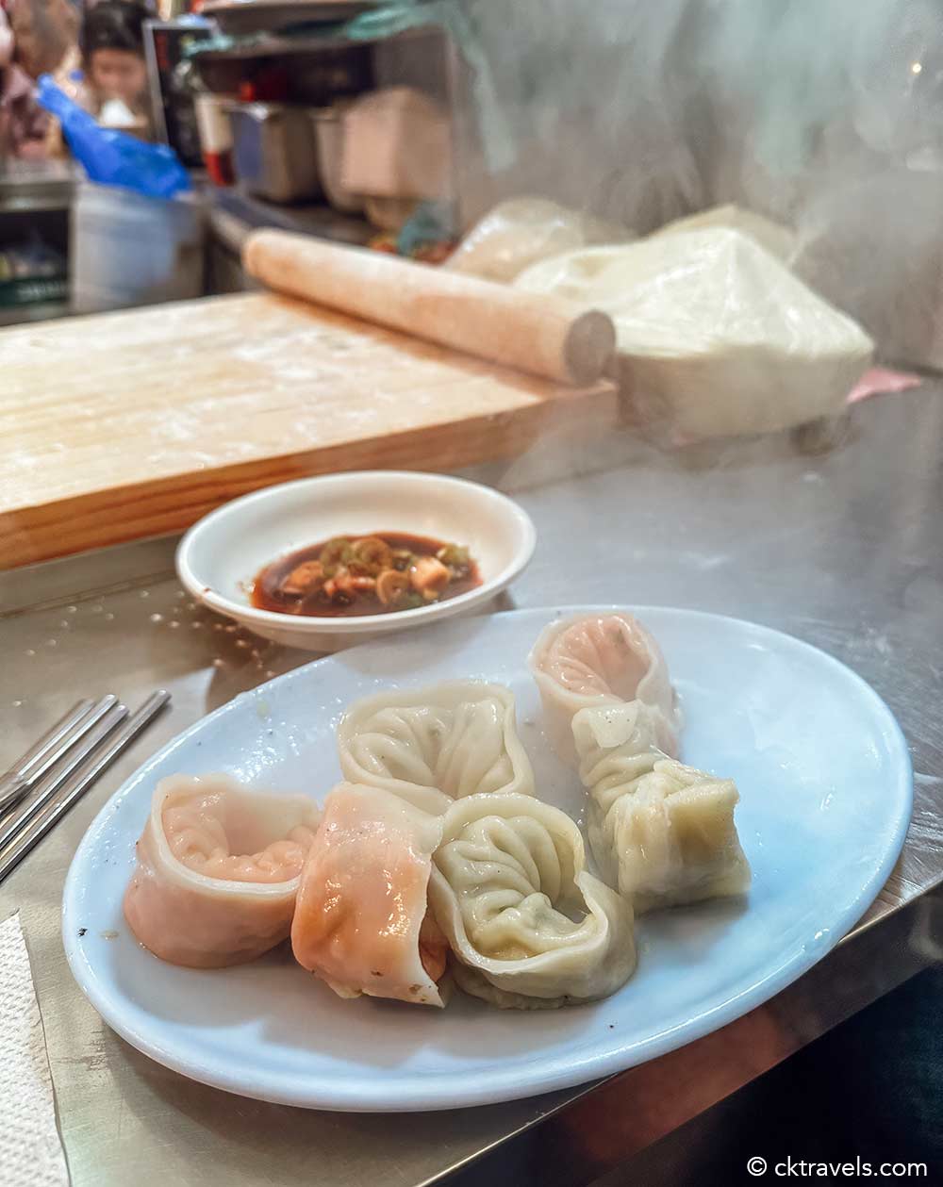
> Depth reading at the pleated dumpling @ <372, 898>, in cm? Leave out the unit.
38.1
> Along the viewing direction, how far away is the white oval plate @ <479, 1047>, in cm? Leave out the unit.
36.8
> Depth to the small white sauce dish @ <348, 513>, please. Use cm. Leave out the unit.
60.0
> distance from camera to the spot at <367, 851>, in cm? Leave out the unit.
38.6
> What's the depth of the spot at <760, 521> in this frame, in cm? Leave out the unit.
62.3
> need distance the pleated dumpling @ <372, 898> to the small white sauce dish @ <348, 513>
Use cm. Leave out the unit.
25.1
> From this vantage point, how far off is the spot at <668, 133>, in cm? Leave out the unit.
82.8
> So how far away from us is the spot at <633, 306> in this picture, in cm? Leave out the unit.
69.6
